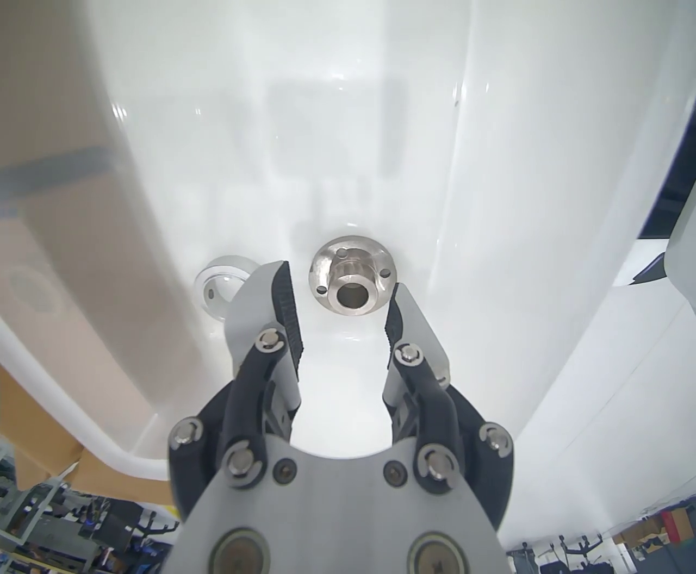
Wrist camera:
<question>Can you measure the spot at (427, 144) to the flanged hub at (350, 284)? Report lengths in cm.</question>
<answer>8.2</answer>
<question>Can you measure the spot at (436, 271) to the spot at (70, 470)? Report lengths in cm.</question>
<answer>47.4</answer>
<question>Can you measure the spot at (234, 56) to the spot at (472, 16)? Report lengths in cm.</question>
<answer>10.5</answer>
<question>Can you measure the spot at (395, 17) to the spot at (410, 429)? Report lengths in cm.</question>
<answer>15.7</answer>
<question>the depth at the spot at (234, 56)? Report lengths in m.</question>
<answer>0.110</answer>
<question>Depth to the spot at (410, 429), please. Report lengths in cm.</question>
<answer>7.2</answer>
